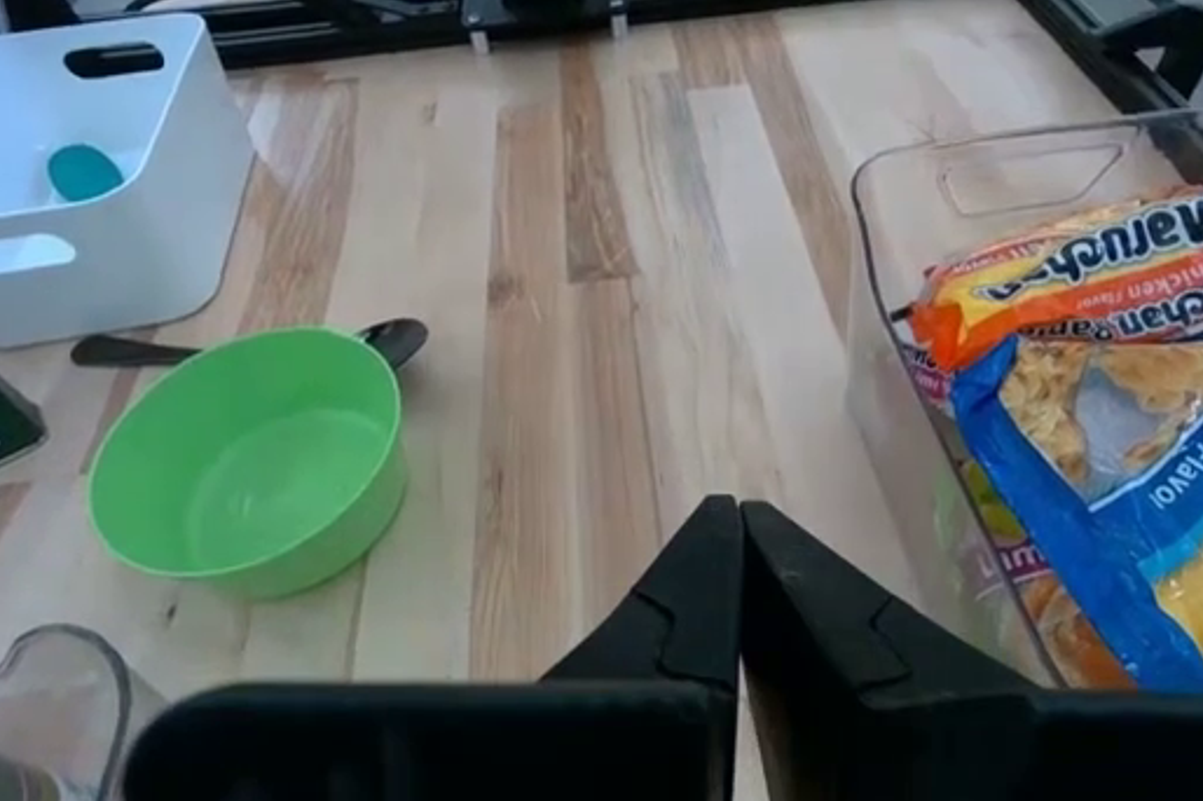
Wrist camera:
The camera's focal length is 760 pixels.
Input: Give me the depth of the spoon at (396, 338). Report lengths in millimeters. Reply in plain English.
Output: In this image, the depth of the spoon at (396, 338) is roughly 352 millimeters.
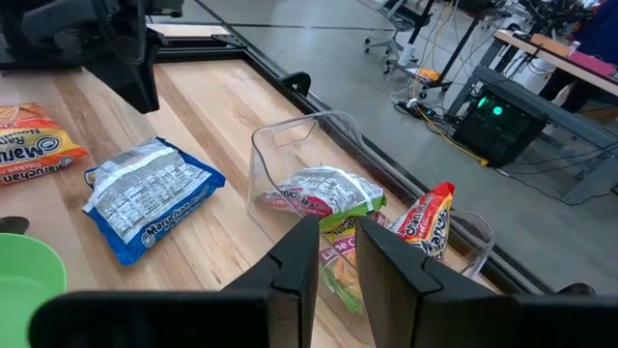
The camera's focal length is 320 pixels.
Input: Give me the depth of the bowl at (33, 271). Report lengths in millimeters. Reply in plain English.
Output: In this image, the depth of the bowl at (33, 271) is roughly 261 millimeters.
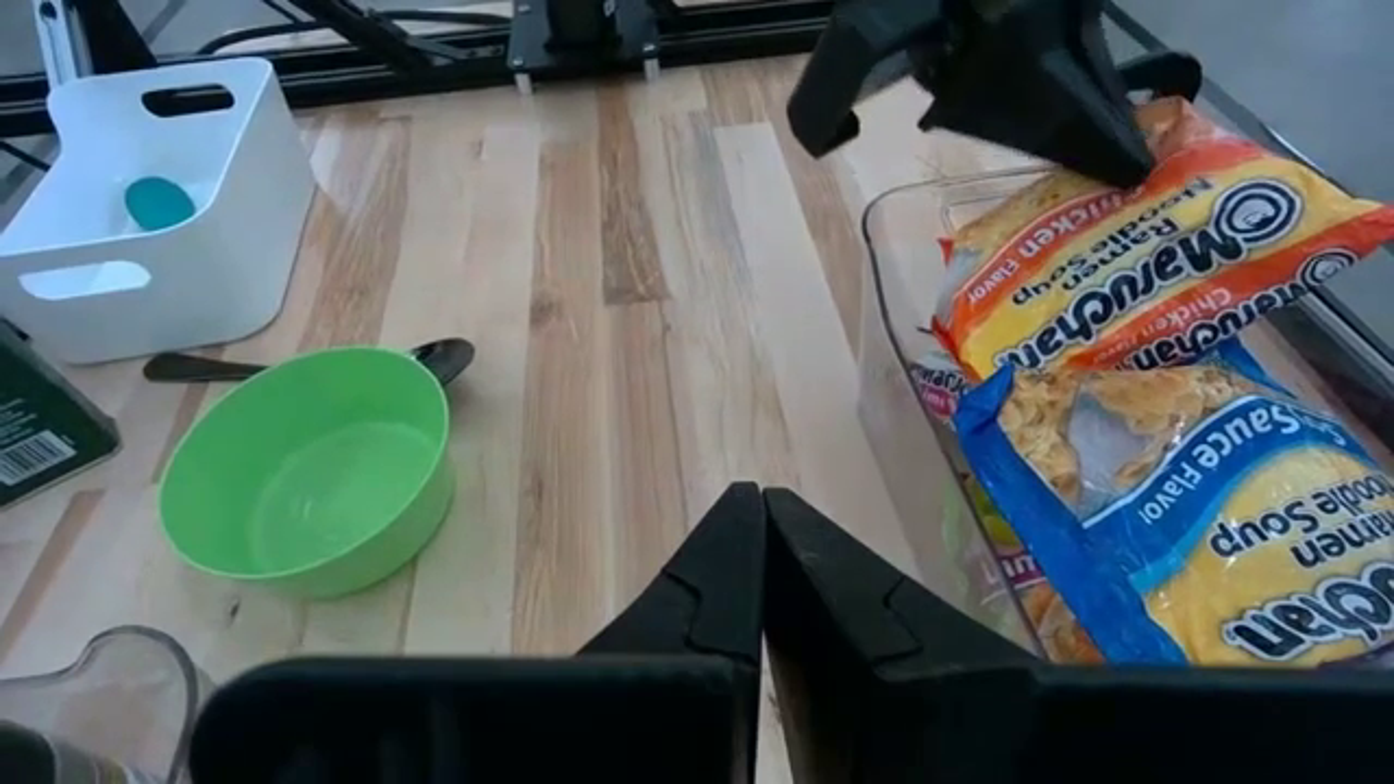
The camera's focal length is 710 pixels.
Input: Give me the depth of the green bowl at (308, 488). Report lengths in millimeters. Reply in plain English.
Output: In this image, the depth of the green bowl at (308, 488) is roughly 337 millimeters.
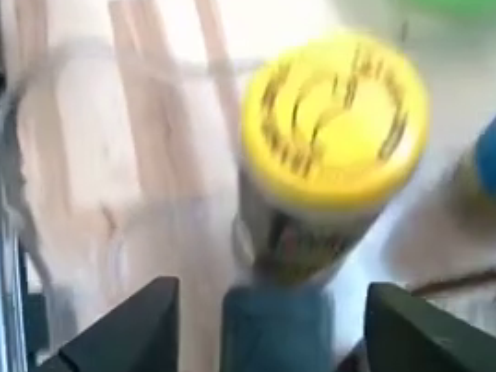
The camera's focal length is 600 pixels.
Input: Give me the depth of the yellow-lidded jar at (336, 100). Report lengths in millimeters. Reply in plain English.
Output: In this image, the depth of the yellow-lidded jar at (336, 100) is roughly 154 millimeters.
